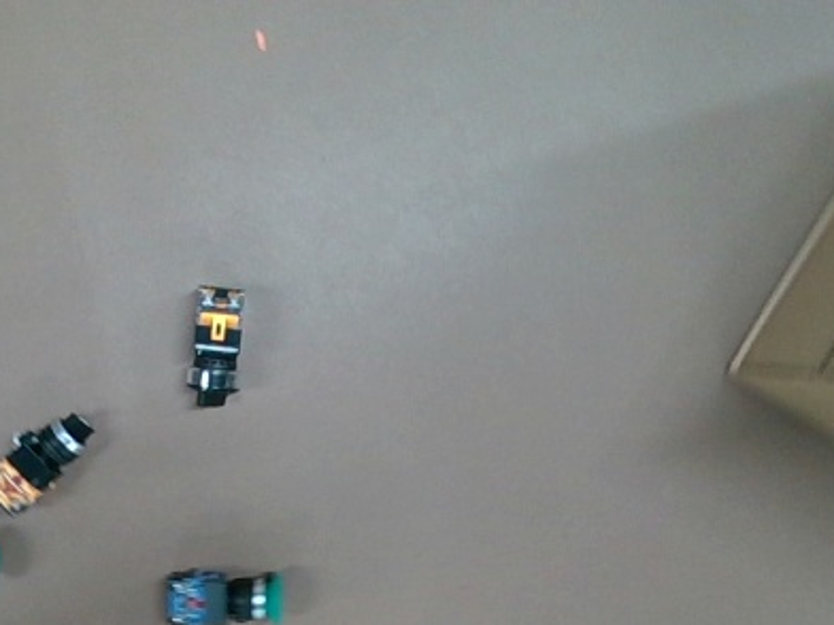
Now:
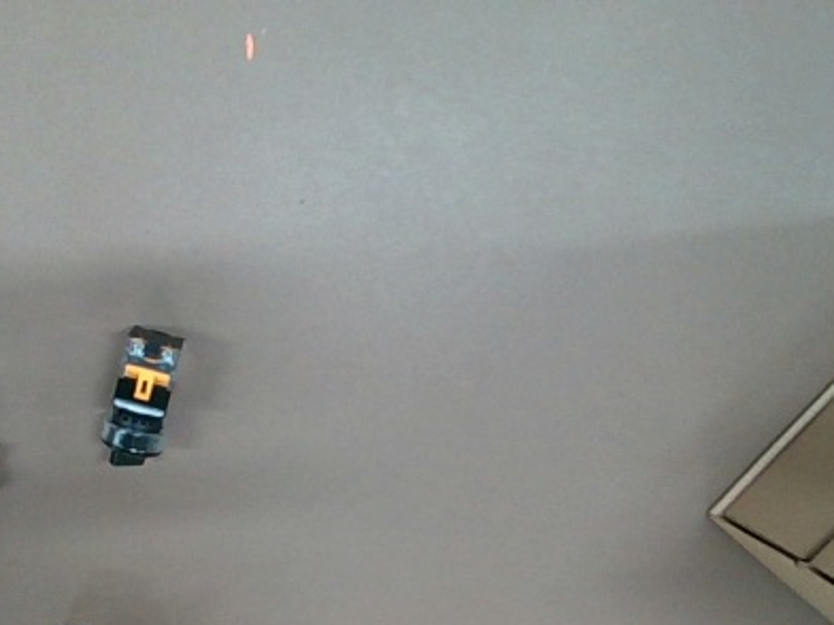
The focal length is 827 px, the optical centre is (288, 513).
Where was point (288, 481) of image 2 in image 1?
[351, 402]
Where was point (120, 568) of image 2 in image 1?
[217, 507]
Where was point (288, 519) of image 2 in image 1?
[356, 437]
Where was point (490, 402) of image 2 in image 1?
[513, 302]
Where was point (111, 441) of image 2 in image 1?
[197, 383]
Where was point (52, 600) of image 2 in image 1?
[162, 545]
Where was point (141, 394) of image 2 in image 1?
[217, 336]
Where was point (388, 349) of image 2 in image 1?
[417, 270]
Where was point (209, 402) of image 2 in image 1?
[273, 345]
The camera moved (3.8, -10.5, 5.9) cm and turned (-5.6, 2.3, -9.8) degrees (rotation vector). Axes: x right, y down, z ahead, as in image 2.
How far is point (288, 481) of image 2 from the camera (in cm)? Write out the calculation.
In image 1: (351, 402)
Lens distortion: small
Corrected for the turn = (351, 402) rotated by (5.6, -2.3, 9.8) degrees = (344, 329)
Shift in y = 329 − 481 = -152 px
Pixels from centre = 329 − 513 = -184 px
Depth = (focal length × move down − pixels from centre × move ahead) / shift = (827 × (-10.5) − (-184) × 5.9) / (-152) = (-8683.5 − (-1085.6)) / (-152) = -7597.9 / (-152) = 50.0 cm
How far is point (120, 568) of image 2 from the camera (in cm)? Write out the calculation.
In image 1: (217, 507)
Lens distortion: small
Corrected for the turn = (217, 507) rotated by (5.6, -2.3, 9.8) degrees = (192, 411)
Shift in y = 411 − 568 = -157 px
Pixels from centre = 411 − 513 = -102 px
Depth = (focal length × move down − pixels from centre × move ahead) / shift = (827 × (-10.5) − (-102) × 5.9) / (-157) = (-8683.5 − (-601.8)) / (-157) = -8081.7 / (-157) = 51.5 cm
